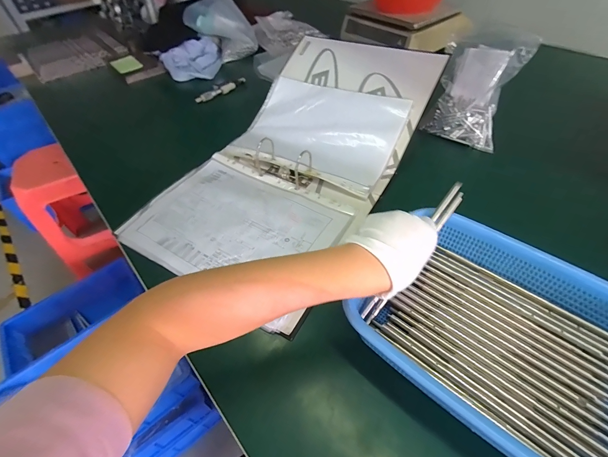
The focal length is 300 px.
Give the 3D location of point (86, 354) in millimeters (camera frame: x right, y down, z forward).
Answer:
(-153, 88, 215)

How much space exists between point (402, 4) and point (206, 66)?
0.559 m

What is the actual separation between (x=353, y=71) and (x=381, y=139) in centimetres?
18.7

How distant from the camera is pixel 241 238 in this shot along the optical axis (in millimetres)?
464

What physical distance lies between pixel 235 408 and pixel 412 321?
0.217 m

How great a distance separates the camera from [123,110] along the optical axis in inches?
33.36

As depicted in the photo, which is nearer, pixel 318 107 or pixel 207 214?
pixel 207 214

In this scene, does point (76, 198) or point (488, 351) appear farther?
point (76, 198)

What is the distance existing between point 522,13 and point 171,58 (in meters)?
1.421

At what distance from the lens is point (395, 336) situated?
329 mm

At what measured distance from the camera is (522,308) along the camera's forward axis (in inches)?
13.18

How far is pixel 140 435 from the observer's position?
720 mm

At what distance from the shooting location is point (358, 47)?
650 millimetres

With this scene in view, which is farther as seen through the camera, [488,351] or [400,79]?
[400,79]

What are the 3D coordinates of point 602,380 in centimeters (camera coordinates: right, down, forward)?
(28.7, 14.6, 29.0)

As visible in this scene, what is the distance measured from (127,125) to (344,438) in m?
0.892

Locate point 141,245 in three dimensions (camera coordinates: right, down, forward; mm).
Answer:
(-246, 25, 464)

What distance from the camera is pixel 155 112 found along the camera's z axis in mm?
855

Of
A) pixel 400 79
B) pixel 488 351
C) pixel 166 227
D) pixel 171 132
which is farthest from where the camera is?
pixel 171 132

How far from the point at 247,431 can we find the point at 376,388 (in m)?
0.143

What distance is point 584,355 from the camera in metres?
0.308

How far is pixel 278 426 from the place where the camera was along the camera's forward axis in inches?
12.64

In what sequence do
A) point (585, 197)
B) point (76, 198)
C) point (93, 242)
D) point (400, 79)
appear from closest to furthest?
point (400, 79) < point (585, 197) < point (93, 242) < point (76, 198)
